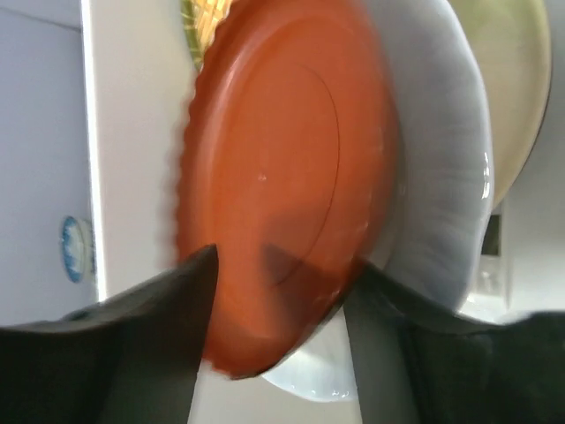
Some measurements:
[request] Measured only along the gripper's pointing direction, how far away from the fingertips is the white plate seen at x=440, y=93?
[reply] 0.6 in.
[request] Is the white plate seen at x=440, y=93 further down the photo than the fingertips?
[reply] No.
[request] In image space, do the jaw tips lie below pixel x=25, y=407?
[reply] No.
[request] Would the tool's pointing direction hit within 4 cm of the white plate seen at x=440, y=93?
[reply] no
